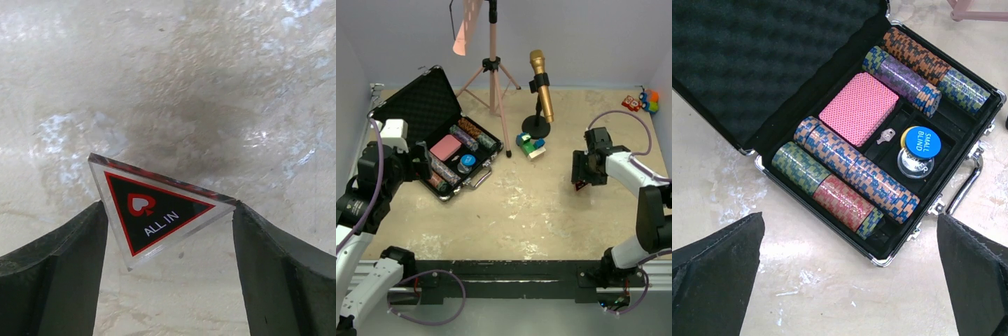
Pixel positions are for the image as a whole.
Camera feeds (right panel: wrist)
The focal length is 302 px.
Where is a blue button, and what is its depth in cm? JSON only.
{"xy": [920, 140], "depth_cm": 40.8}
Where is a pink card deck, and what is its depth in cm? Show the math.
Location: (859, 108)
Opposite edges: (840, 91), (879, 126)
Size in the image = sqrt((879 - 840)^2 + (126 - 91)^2) = 52 px
True size: about 7.4 cm
Distance from the camera = focal length * true size / size in the image = 302 * 7.4 / 52 = 43.0 cm
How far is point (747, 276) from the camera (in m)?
0.124
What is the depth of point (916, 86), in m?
0.407
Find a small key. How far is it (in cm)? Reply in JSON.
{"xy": [885, 135], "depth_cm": 42.4}
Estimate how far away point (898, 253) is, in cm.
38.8
